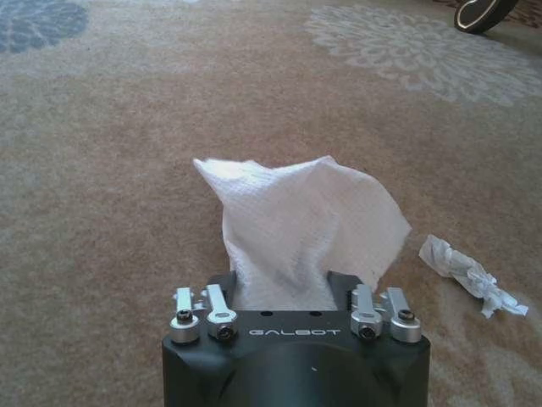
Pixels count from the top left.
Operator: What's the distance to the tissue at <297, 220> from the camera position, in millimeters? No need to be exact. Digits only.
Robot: 238
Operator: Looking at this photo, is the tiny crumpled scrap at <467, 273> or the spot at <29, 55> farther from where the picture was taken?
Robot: spot at <29, 55>
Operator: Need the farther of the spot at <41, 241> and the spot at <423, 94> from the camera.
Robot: spot at <423, 94>
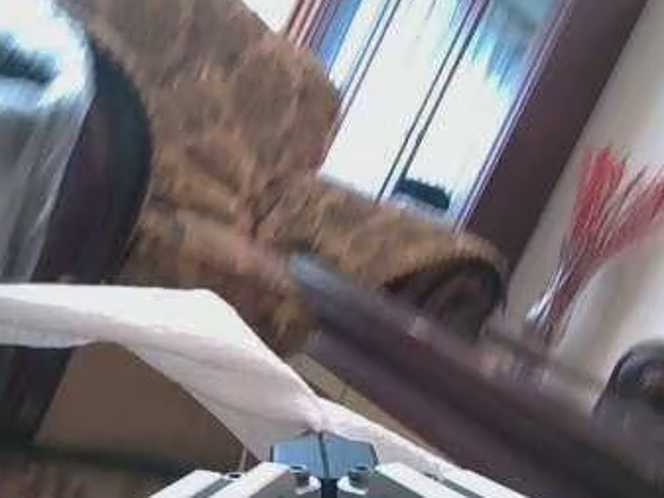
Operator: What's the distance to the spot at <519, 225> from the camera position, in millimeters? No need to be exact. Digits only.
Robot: 3033
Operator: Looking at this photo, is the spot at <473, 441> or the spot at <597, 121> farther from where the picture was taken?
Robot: spot at <597, 121>
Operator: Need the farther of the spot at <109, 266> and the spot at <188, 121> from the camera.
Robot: spot at <188, 121>
